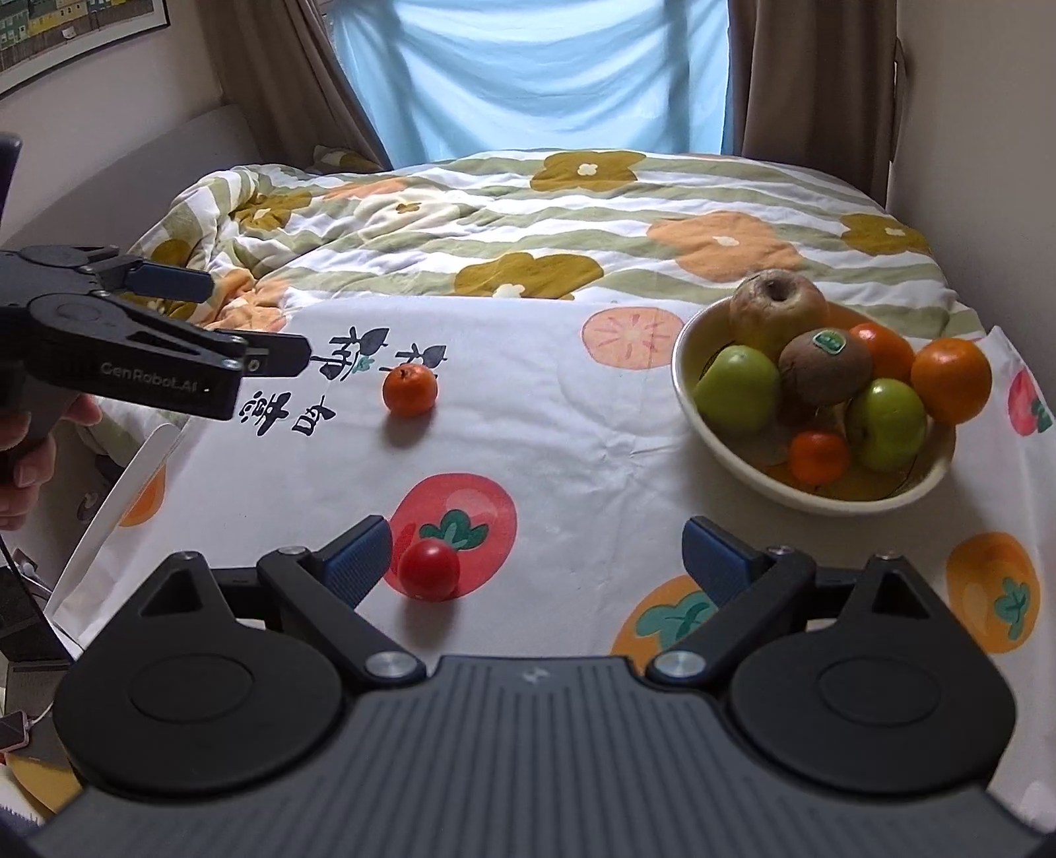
Q: A hand sweeping in sideways from the right side of the frame would come level with which one first, the brownish apple or the tangerine at (409, 389)?
A. the brownish apple B. the tangerine
A: A
Q: If something is placed just right of the brownish apple in the picture, is it on the side of the brownish apple that faces the tangerine at (409, 389)?
A. yes B. no
A: B
Q: Scanning the picture left to right like English text, which would you reach first, the small red tomato at (429, 571) or the kiwi?
A. the kiwi B. the small red tomato
A: B
Q: If I poke the kiwi on its right side, will it slide toward the centre of the photo?
A. no B. yes
A: B
